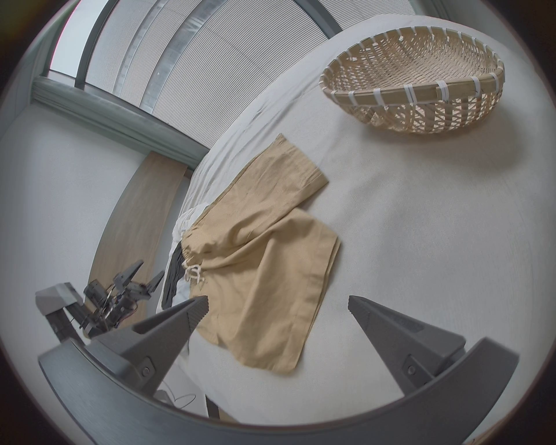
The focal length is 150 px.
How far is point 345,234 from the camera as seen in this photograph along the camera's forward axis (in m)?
0.16

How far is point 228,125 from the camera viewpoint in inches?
43.01

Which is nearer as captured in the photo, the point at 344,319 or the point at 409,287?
the point at 409,287

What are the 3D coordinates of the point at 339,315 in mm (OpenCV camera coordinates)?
(64, 96, 133)

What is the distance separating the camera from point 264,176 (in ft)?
1.01

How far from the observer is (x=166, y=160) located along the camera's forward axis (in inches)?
44.17

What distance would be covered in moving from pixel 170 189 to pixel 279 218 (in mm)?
1263

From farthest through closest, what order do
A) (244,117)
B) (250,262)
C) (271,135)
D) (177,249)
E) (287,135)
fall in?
1. (244,117)
2. (177,249)
3. (271,135)
4. (287,135)
5. (250,262)

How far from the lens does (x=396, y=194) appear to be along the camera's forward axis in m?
0.13

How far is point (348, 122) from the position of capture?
0.673 ft

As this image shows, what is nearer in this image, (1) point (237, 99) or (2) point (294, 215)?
(2) point (294, 215)

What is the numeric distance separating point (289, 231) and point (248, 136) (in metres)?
0.49

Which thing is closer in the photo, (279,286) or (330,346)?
(330,346)

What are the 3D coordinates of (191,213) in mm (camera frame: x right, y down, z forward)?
(-374, -43, 600)

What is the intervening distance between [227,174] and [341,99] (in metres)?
0.48

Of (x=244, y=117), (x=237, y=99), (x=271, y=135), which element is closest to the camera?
(x=271, y=135)

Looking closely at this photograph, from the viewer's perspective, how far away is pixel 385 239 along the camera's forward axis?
12.6 centimetres

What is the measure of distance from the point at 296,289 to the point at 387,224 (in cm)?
12.5

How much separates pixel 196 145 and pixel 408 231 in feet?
4.85

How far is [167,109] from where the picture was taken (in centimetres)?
87.4

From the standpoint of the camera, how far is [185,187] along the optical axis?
1.26m

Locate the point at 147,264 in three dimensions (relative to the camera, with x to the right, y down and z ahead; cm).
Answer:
(-83.2, 26.8, 75.4)

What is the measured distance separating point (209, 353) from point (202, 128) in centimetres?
147.5
